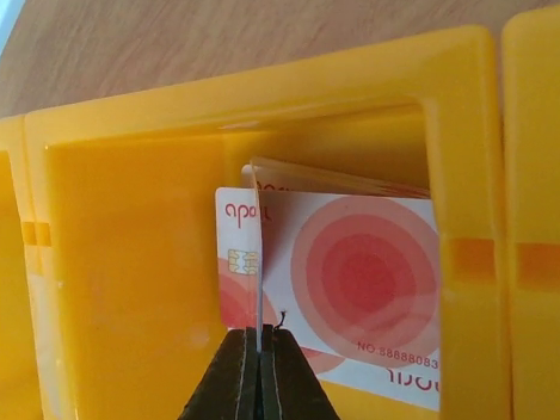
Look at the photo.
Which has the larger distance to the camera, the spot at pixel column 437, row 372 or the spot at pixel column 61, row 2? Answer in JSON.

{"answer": "spot at pixel column 61, row 2"}

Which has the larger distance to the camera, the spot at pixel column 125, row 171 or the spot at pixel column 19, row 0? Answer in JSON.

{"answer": "spot at pixel column 19, row 0"}

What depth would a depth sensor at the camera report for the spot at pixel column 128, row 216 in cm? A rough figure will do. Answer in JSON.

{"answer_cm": 15}

